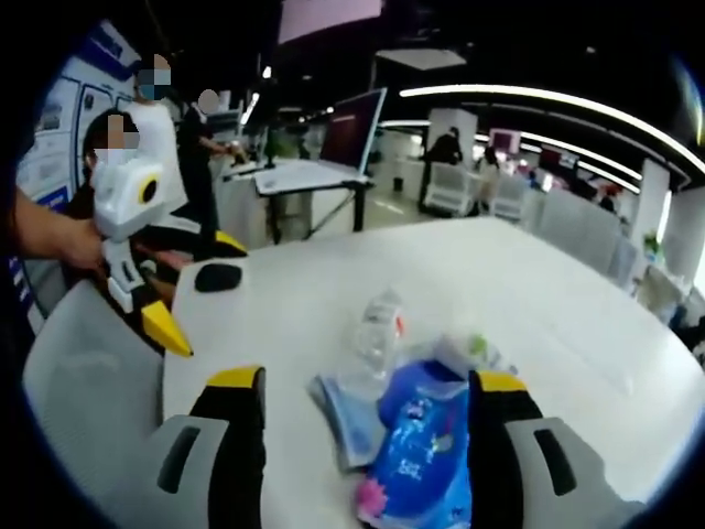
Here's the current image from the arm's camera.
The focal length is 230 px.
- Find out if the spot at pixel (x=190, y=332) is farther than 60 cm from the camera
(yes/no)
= No
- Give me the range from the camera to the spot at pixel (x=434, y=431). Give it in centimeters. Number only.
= 15.6
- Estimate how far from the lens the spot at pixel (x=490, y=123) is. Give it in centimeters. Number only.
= 403.8
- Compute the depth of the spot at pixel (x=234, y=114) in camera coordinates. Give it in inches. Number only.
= 120.5
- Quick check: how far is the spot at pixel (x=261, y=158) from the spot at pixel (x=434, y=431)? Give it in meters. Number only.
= 1.479
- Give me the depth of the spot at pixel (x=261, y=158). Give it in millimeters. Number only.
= 1201
